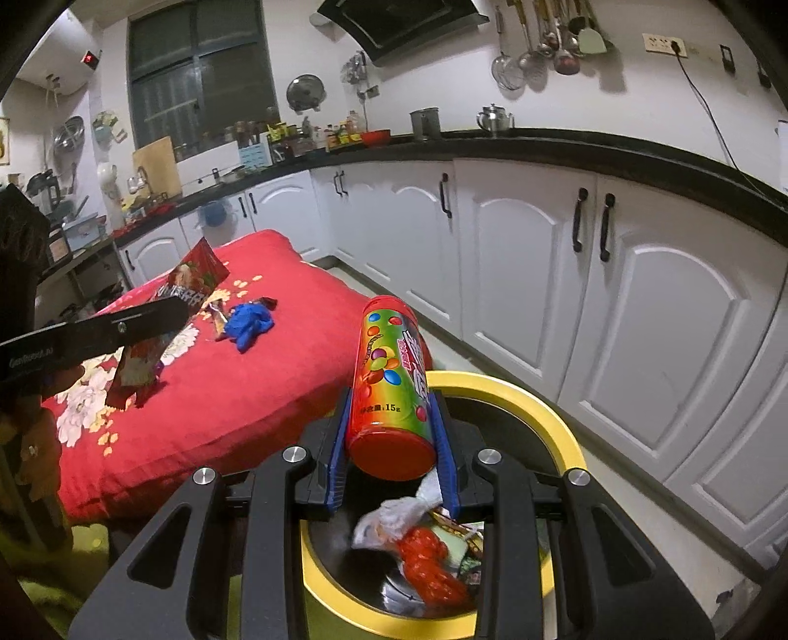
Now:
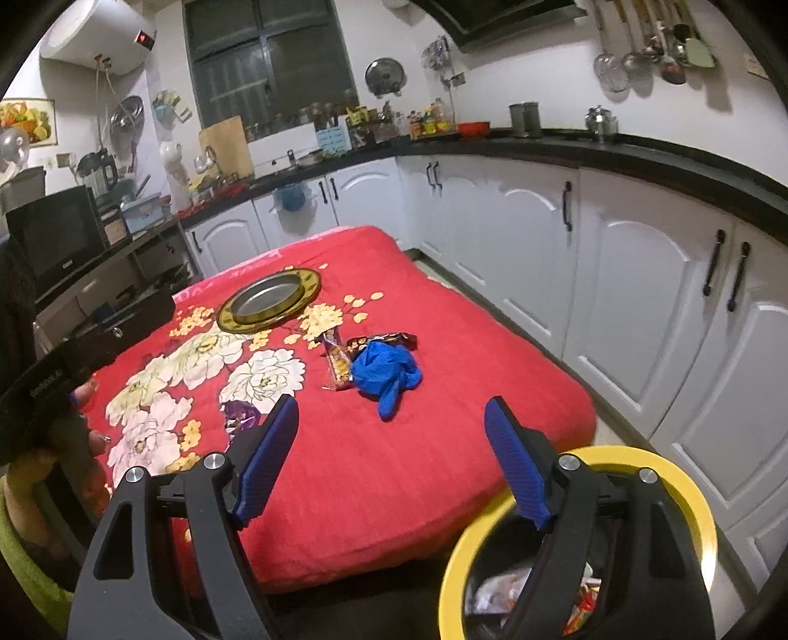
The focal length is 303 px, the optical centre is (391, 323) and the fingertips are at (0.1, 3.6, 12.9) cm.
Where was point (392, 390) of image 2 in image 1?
[247, 332]
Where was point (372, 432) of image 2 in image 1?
[232, 362]
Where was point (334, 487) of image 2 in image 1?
[201, 403]
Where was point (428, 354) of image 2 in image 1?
[284, 311]
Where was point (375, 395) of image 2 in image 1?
[236, 338]
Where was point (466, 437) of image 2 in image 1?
[297, 359]
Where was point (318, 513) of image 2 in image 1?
[188, 420]
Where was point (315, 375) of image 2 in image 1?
[204, 335]
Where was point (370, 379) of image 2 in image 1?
[233, 326]
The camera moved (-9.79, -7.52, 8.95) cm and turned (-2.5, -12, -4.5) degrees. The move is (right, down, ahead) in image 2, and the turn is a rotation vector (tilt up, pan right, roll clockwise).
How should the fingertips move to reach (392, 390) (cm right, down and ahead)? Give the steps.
Match in image 1: (247, 332)
Lens distortion: small
Without the rotation = (247, 332) rotated by (2.5, 12, 4.5) degrees = (319, 310)
Shift in y = 310 - 390 = -80 px
Pixels from centre = 310 - 323 = -13 px
Depth = (focal length · move down - pixels from centre · move ahead) / shift = (303 · (-7.52) - (-13) · 8.95) / (-80) = (-2278.56 - (-116.35)) / (-80) = -2162.21 / (-80) = 27.0 cm
Right of the camera = (x - centre x) · depth / focal length = (392 - 391) · 27.0 / 303 = 0.1 cm
Down from the camera = (y - centre y) · depth / focal length = (390 - 323) · 27.0 / 303 = 6.0 cm
From the fingertips = (right, down, depth) - fingertips = (0.1, 6.0, 27.0) - (0.1, 3.6, 12.9) = (0.0, 2.4, 14.1) cm
Between the fingers? no
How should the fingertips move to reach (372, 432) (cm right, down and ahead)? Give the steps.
Match in image 1: (232, 362)
Lens distortion: large, but it mostly cancels out here
Without the rotation = (232, 362) rotated by (2.5, 12, 4.5) degrees = (304, 337)
Shift in y = 337 - 432 = -95 px
Pixels from centre = 337 - 323 = 14 px
Depth = (focal length · move down - pixels from centre · move ahead) / shift = (303 · (-7.52) - 14 · 8.95) / (-95) = (-2278.56 - 125.3) / (-95) = -2403.86 / (-95) = 25.3 cm
Right of the camera ≈ -1.7 cm
Down from the camera ≈ 9.5 cm
From the fingertips = (right, down, depth) - fingertips = (-1.7, 9.5, 25.3) - (0.1, 3.6, 12.9) = (-1.8, 5.9, 12.4) cm
Between the fingers? no
